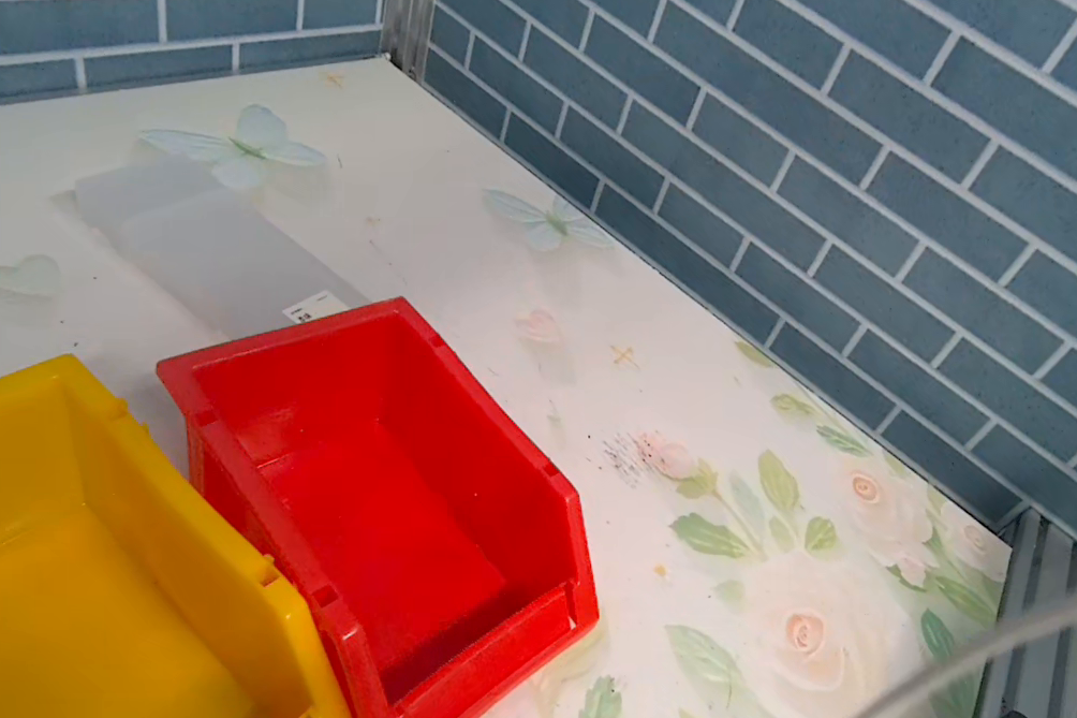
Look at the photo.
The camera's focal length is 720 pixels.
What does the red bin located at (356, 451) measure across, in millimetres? Approximately 115 mm
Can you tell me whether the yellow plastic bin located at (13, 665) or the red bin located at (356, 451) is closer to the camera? The yellow plastic bin
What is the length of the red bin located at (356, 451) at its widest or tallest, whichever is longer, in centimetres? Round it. Approximately 18 cm
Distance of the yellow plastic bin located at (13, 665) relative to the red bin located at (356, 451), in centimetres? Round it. Approximately 16 cm
